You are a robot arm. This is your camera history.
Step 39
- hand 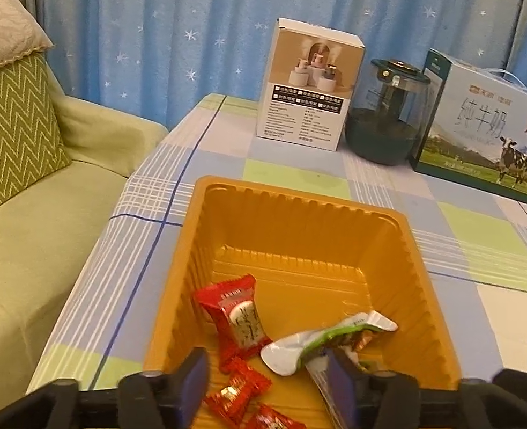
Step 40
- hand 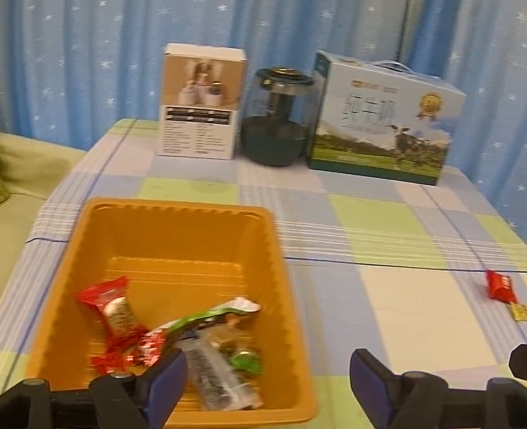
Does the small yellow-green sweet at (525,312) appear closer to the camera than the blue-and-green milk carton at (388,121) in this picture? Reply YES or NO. YES.
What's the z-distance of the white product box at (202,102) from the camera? 65.3 centimetres.
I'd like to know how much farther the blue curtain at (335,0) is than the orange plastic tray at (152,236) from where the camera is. 42.1 centimetres.
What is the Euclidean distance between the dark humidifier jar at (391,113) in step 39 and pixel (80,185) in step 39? 81.4 centimetres.
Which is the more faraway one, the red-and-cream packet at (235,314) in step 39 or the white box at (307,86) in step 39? The white box.
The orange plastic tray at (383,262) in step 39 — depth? 38.9 centimetres.
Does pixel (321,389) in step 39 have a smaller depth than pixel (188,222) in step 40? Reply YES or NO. YES.
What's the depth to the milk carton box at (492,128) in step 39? 60.0 centimetres.
